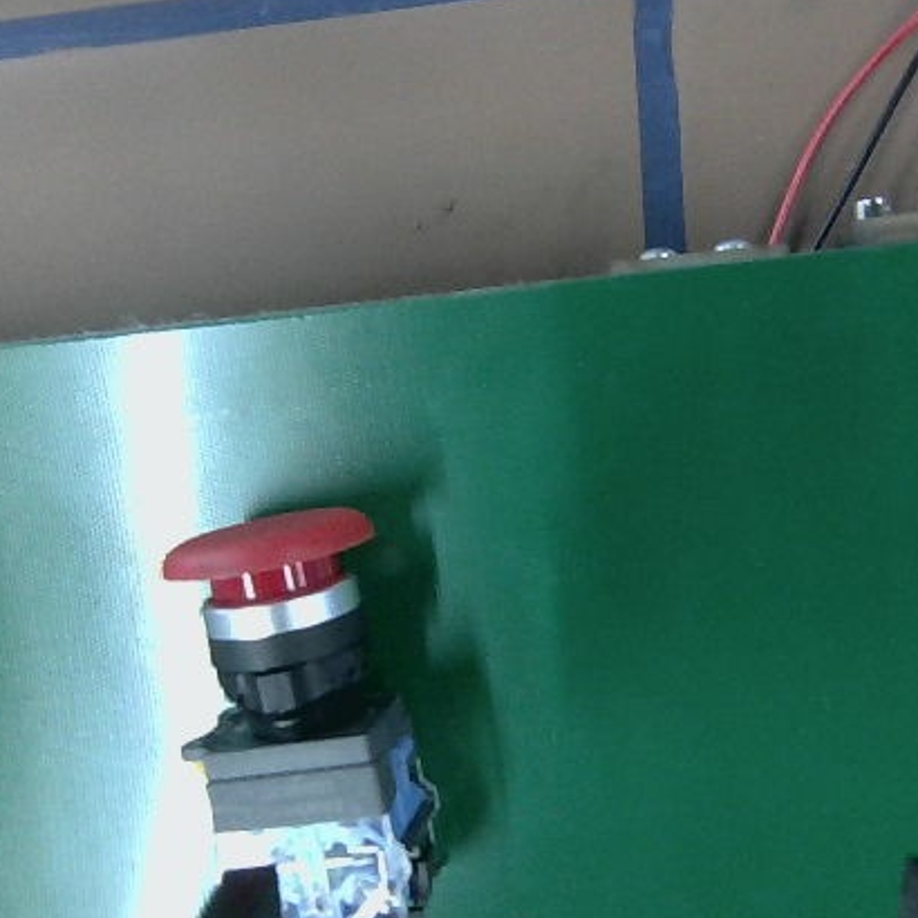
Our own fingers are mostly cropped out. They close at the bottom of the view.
Q1. What's the image-vertical offset of the red button from the gripper's line in the wrist camera?
(a) 1.8 in up
(b) 1.8 in down
A1. a

Q2. how much further does the gripper need to advance to be level with the red button
(a) 2.2 in
(b) 1.2 in
(c) 0.7 in
A2. b

Q3. What's the left-right separation from the fingertips to the red button?
(a) 2.2 in right
(b) 2.2 in left
A3. b

